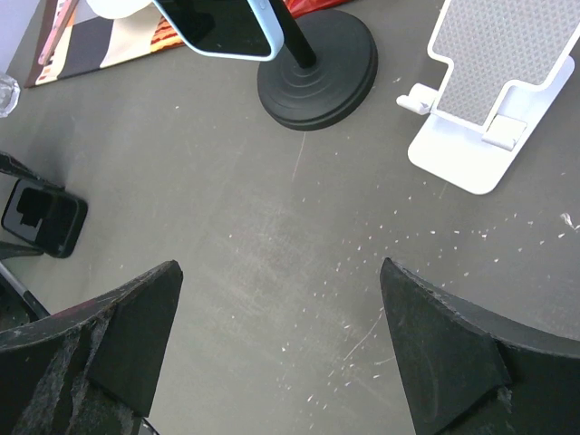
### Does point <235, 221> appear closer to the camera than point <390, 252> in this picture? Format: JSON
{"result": false}

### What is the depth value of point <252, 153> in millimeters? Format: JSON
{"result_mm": 338}

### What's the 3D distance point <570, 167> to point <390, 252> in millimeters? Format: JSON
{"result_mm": 129}

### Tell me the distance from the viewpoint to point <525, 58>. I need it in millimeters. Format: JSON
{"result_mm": 172}

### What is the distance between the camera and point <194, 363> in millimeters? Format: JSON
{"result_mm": 321}

